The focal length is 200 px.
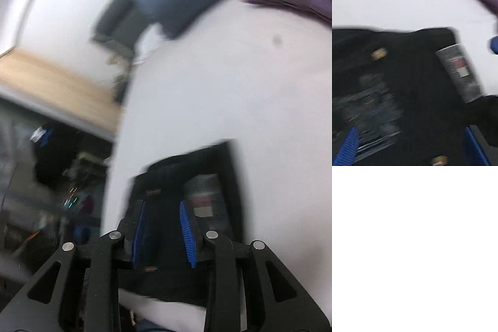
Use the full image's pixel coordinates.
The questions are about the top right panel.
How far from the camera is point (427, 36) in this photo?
248 mm

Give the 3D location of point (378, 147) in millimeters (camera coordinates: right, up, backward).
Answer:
(-33, -59, -172)

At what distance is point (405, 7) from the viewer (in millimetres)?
361

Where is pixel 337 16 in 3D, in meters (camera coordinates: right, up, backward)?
(-0.119, 0.102, -0.273)

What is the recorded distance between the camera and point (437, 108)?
0.216 metres

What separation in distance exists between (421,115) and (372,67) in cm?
7.3

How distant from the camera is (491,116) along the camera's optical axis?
0.774 feet

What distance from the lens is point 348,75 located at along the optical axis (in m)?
0.191

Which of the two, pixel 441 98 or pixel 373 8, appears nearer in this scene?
pixel 441 98

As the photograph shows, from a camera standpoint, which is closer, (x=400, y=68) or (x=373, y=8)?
(x=400, y=68)

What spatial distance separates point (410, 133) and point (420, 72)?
7.3cm

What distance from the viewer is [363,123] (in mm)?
178

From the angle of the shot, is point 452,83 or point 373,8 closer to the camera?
point 452,83

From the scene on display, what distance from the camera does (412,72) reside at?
0.223 meters

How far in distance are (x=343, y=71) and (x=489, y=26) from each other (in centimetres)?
39.2

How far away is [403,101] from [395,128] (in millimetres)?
31

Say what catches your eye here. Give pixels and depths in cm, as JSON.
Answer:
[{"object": "black pants", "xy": [361, 91], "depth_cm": 19.1}]

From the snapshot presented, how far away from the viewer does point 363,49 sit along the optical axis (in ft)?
0.705
